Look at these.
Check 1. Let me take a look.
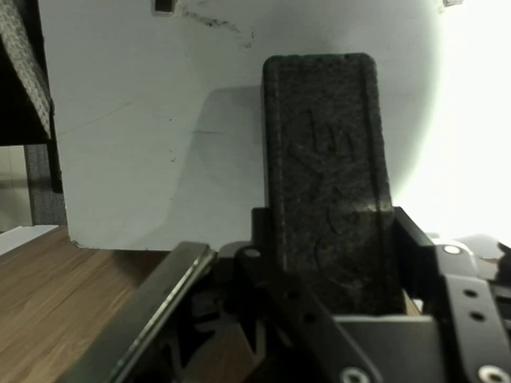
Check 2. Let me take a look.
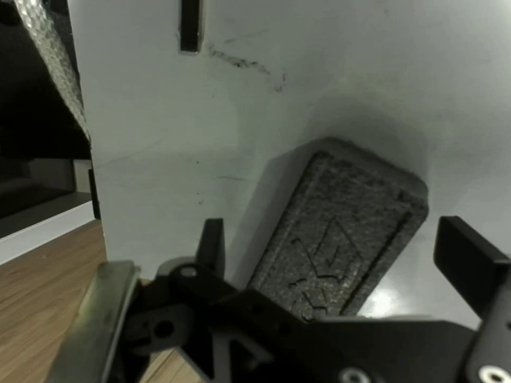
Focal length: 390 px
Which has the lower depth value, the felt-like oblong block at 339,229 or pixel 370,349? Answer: Should be pixel 370,349.
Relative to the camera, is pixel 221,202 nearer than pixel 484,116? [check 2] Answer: no
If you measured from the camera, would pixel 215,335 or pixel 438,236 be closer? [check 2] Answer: Pixel 215,335, it seems.
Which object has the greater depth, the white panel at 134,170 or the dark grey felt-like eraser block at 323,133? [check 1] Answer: The white panel is further.
